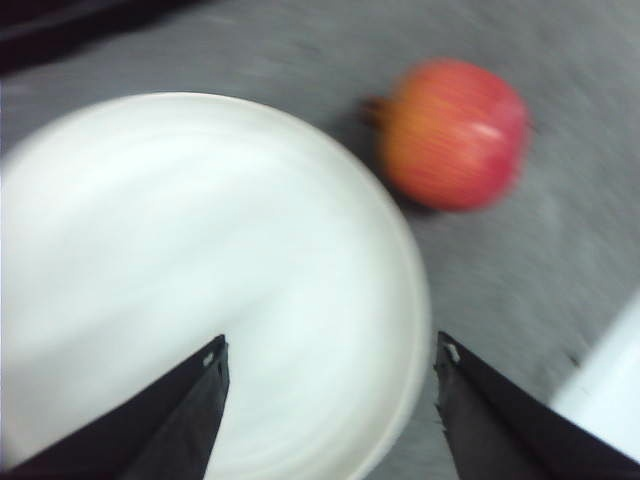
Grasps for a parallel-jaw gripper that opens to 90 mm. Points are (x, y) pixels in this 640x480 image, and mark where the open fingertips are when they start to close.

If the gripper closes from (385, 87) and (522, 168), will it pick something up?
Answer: Yes

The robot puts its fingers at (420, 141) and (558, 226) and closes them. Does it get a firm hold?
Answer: No

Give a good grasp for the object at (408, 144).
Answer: [[385, 87], [521, 175]]

